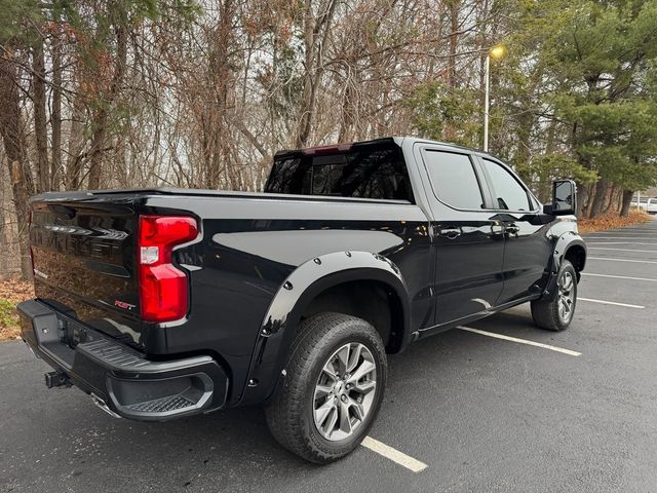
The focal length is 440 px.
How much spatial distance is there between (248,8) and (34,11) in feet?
14.3

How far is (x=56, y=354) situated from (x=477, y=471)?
93.0 inches

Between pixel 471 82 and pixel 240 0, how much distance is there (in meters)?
7.93

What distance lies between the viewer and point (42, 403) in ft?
10.7

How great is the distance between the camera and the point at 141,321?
6.25ft

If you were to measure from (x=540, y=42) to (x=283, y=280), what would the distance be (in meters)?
15.5

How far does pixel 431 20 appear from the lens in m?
10.1

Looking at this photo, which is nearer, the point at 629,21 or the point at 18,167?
the point at 18,167

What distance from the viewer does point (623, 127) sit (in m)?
17.2

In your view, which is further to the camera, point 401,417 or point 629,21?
point 629,21

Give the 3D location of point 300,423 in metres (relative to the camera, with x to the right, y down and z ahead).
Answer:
(-0.15, 0.91, 2.29)

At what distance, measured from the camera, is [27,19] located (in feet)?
17.2

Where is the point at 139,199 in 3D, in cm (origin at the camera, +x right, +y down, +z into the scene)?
(-80, -20, 188)

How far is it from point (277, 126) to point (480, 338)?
268 inches

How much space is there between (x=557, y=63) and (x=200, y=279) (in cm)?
1788

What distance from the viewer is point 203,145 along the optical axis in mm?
8875

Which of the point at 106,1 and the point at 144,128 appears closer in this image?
the point at 106,1

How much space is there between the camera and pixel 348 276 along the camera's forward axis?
98.0 inches

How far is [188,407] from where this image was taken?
1.92 m

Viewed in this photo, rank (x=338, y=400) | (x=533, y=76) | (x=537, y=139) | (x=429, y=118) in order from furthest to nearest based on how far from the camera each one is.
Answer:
(x=537, y=139) → (x=533, y=76) → (x=429, y=118) → (x=338, y=400)

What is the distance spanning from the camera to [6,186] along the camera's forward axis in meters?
11.8

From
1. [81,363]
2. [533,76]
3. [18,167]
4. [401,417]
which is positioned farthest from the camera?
[533,76]

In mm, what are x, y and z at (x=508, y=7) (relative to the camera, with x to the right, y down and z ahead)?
(4385, -5809, 10789)
